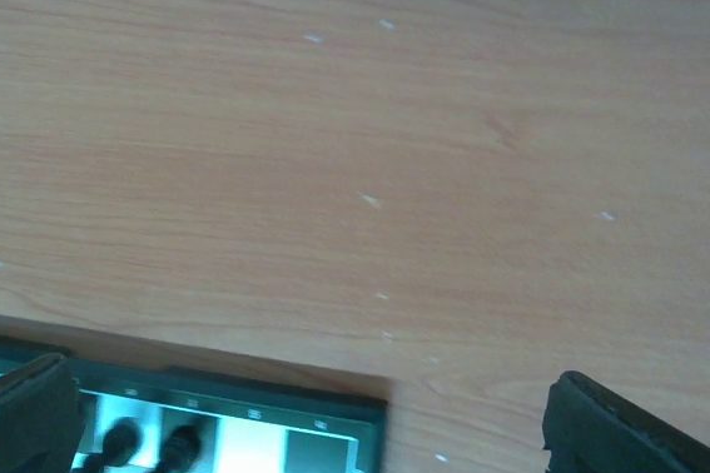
Is the pawn near [179, 451] located at the right of the gripper, in this picture? True or false?
=> false
Question for the scene: gripper goes 20 centimetres ahead in its facing direction — is the pawn near [179, 451] still beyond it? True or false?
=> false
Looking at the wrist camera feed, what's the up/down separation between the pawn near [179, 451] and the gripper's pointing line in cm? Round it. Spell it out.
=> down thirteen centimetres
